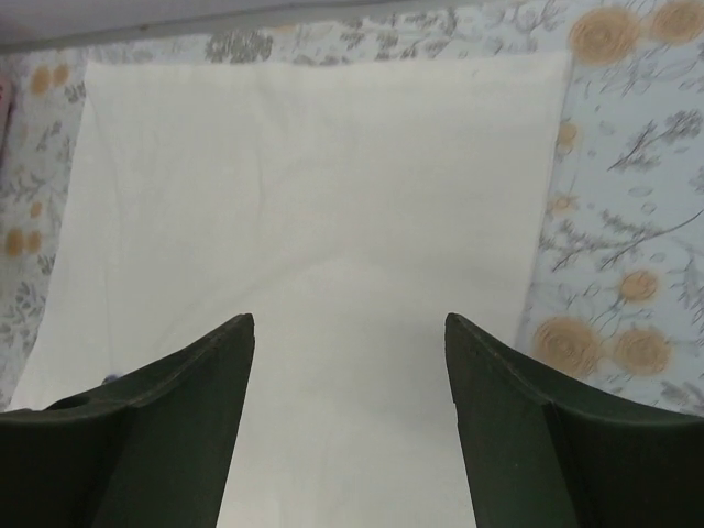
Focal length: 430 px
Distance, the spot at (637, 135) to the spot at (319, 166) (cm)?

22.3cm

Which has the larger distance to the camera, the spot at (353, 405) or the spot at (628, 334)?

the spot at (353, 405)

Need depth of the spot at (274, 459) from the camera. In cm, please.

34.9cm

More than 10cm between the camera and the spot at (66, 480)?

no

